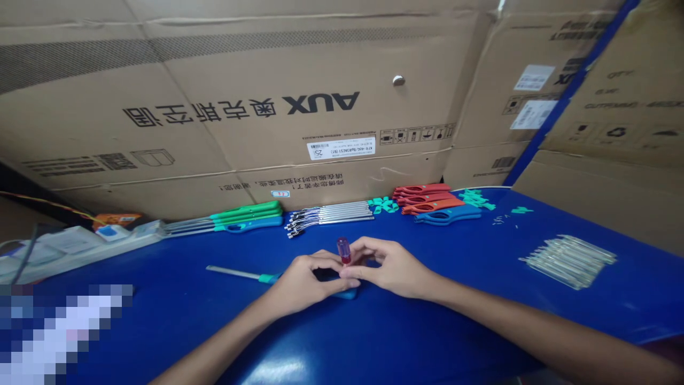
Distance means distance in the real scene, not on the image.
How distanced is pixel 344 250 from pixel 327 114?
30.5cm

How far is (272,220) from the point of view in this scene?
1.388 feet

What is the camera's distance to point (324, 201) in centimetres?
47.5

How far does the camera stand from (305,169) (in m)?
0.394

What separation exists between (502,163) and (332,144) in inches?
19.29

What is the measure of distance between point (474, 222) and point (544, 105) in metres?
0.375

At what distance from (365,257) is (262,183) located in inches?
12.44

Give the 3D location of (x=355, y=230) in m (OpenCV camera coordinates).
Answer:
(0.017, 0.112, 0.384)

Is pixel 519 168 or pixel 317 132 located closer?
pixel 317 132

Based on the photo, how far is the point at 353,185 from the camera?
17.68 inches

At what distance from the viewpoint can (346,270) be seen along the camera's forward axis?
0.734ft

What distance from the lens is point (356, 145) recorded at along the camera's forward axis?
0.367 metres

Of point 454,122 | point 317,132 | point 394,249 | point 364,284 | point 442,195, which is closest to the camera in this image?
point 394,249

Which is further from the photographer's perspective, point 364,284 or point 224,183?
point 224,183

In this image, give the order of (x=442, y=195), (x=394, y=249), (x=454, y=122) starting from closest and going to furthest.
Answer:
(x=394, y=249), (x=454, y=122), (x=442, y=195)

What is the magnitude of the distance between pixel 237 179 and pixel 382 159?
0.338 meters

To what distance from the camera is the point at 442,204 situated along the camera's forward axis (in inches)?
16.27

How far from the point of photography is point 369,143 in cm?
36.8

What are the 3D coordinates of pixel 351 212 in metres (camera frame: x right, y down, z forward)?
(0.009, 0.068, 0.441)

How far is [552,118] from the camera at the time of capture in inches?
15.65

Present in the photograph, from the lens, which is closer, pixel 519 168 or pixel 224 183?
pixel 224 183

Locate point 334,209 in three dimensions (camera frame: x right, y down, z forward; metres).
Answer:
(-0.035, 0.059, 0.458)

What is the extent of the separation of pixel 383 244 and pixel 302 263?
113 mm
